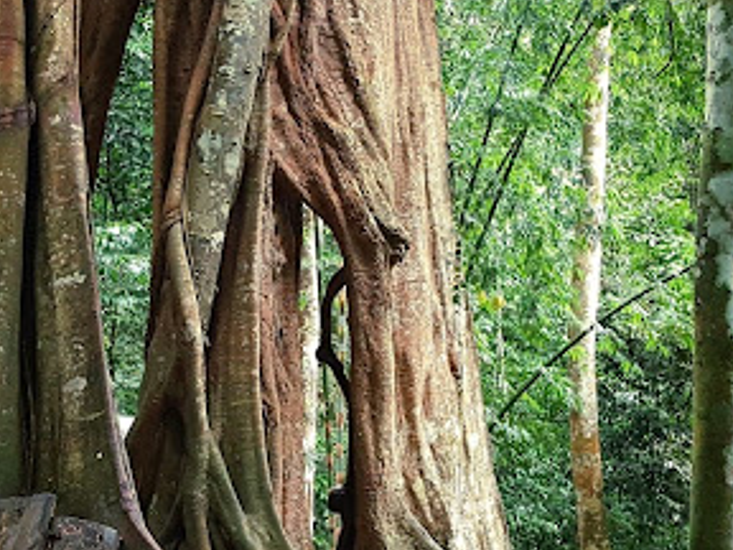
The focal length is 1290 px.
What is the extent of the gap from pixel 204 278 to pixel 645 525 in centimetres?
1019

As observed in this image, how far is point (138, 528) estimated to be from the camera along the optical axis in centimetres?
530

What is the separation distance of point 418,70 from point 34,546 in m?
5.25

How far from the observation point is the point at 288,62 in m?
7.88

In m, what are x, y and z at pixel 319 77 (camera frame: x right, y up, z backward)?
(-0.29, 1.20, -7.96)

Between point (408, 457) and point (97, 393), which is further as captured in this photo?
point (408, 457)

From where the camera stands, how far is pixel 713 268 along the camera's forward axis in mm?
3005

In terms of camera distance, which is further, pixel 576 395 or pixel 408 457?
pixel 576 395

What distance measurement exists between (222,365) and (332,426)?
556 cm

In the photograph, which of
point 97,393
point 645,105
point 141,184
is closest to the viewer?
point 97,393

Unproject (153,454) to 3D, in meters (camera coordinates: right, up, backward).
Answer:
(-1.02, -0.86, -6.13)

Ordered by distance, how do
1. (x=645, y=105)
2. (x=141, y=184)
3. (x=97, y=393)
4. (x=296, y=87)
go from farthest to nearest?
1. (x=645, y=105)
2. (x=141, y=184)
3. (x=296, y=87)
4. (x=97, y=393)

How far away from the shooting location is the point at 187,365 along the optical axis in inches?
240

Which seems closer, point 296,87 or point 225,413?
point 225,413

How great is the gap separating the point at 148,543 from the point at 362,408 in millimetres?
2855

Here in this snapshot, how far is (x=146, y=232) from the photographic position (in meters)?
11.3

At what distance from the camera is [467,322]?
376 inches

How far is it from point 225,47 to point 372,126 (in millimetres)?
1512

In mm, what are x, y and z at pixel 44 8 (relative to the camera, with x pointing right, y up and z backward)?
(-1498, 1234, -5996)

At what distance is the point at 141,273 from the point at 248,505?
15.3 feet

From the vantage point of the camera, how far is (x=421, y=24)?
379 inches

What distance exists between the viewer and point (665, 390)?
609 inches

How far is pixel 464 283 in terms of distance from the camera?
10.1m
